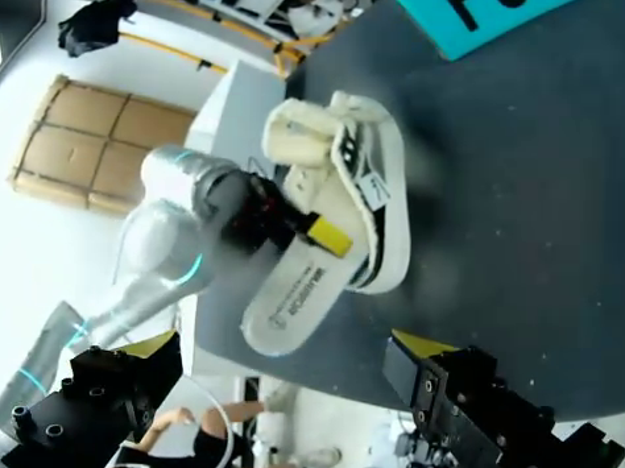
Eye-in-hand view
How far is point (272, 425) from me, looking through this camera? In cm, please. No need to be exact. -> 142 centimeters
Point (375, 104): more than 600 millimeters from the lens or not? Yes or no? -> no
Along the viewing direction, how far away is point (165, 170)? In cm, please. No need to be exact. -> 37 centimeters
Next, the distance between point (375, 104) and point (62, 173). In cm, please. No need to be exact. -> 160 centimeters
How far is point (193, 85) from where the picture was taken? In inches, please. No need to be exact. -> 66 inches
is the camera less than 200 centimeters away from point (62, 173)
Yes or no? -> yes
